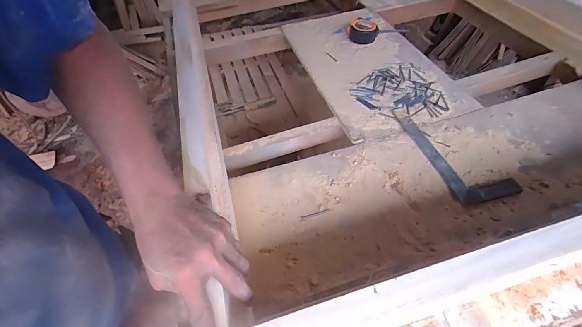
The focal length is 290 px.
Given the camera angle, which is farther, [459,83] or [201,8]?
[201,8]

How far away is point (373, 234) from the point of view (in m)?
0.45

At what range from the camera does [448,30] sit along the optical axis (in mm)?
2121

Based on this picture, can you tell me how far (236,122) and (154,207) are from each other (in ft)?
2.79

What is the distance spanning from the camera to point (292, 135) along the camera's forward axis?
619mm

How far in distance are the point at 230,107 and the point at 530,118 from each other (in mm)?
952

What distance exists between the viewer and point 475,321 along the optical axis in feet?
1.11

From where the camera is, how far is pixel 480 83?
0.71m

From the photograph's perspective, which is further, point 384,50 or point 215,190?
point 384,50

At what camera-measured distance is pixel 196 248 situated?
0.28 meters

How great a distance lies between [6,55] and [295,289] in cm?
39.1

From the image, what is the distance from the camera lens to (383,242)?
436 millimetres

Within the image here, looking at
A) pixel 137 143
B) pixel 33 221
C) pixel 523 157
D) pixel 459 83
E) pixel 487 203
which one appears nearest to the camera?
pixel 33 221

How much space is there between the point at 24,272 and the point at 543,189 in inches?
26.23

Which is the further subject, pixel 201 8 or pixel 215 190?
pixel 201 8

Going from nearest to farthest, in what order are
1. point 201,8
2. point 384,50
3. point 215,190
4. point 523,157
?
point 215,190
point 523,157
point 384,50
point 201,8

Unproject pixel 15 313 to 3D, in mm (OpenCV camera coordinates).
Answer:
(-196, 106, 209)

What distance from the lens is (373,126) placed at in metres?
0.61

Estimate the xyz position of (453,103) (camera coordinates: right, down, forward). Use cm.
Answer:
(35.8, -13.2, 64.6)

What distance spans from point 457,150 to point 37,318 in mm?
615

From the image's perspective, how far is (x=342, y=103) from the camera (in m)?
0.66

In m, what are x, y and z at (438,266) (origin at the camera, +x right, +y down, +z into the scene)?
(0.148, 0.104, 0.297)

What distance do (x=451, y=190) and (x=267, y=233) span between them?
0.31 meters
